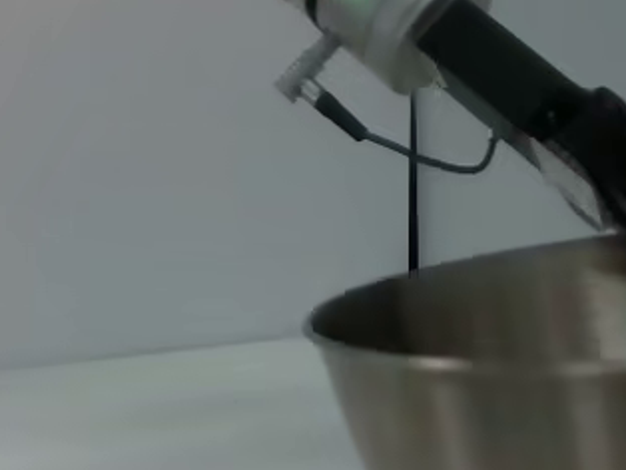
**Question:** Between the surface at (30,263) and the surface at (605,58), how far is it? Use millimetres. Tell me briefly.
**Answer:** They're about 426 mm apart.

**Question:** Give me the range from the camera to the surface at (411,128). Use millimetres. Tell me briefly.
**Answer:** The camera is 1027 mm from the surface at (411,128).

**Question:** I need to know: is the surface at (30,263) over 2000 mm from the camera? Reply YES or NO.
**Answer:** NO

